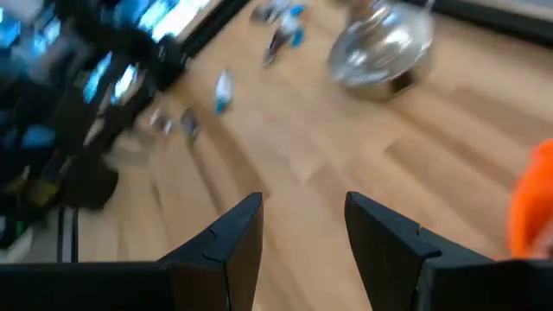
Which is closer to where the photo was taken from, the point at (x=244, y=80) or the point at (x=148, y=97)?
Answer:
the point at (x=244, y=80)
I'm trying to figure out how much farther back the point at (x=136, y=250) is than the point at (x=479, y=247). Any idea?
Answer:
around 23.1cm
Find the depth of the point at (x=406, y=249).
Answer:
around 6.3cm
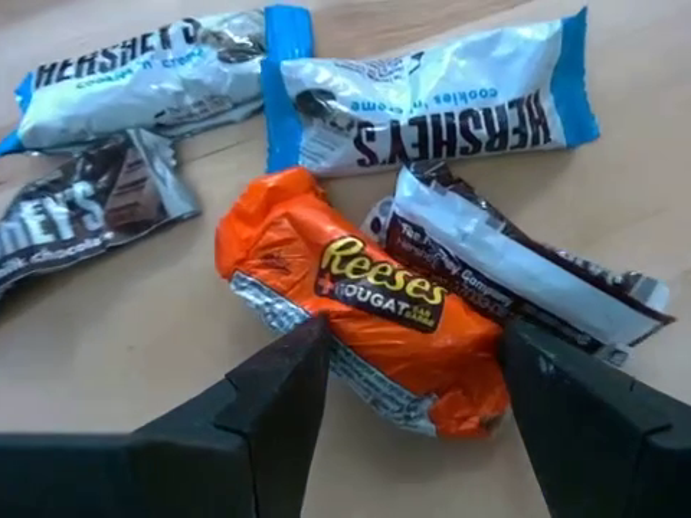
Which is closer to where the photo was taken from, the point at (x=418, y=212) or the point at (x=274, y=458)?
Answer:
the point at (x=274, y=458)
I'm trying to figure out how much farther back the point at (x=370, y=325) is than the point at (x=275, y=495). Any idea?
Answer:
around 4.0cm
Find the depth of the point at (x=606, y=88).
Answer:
around 12.6cm
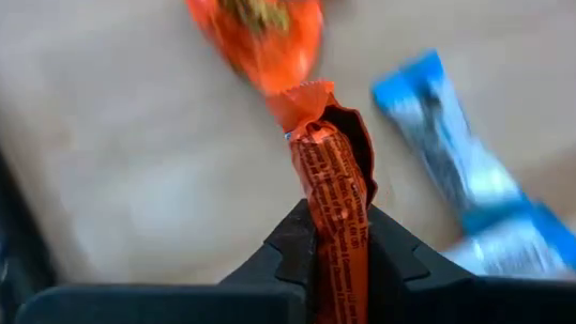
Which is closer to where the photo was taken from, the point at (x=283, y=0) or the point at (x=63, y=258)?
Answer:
the point at (x=283, y=0)
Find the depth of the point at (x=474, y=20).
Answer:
around 16.6cm
